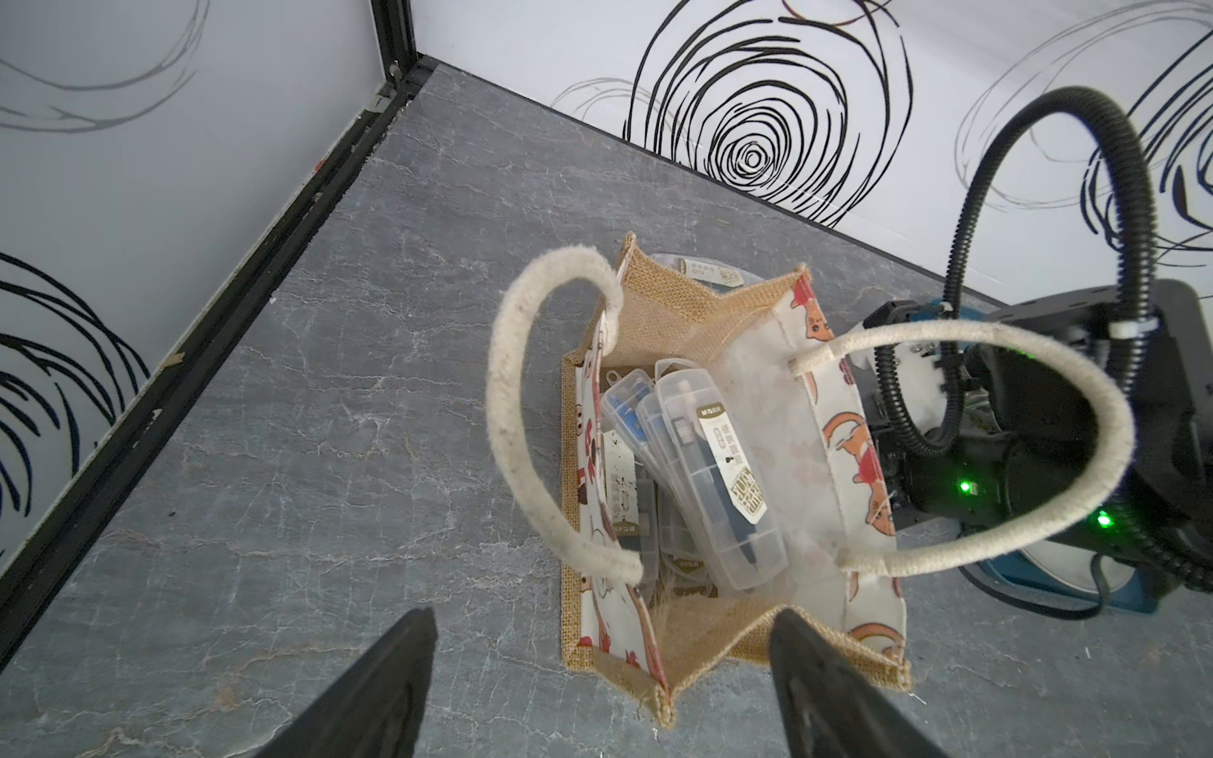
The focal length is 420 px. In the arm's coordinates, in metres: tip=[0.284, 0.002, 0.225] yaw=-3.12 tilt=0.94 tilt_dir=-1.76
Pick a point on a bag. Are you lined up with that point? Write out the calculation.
Bag: at (651, 649)
Spot straight below the gripper: (515, 608)
Error right in the image ≈ 0.041 m
Error up in the image ≈ -0.012 m
Image right, in the arm's axes = (cos(yaw), sin(yaw)) = (cos(-3.12), sin(-3.12)) = (-1.000, -0.022)
Image up, in the arm's axes = (-sin(yaw), cos(yaw)) = (0.022, -1.000)
Move = error right × image right + error up × image up = 0.041 × (-1.000, -0.022) + (-0.012) × (0.022, -1.000) = (-0.041, 0.011) m
New position = tip + move = (0.284, 0.002) + (-0.041, 0.011) = (0.243, 0.013) m
Distance to move = √((-0.041)² + 0.011²) = 0.042 m
Lined up (within 0.02 m)? 0.042 ≥ 0.02, so no
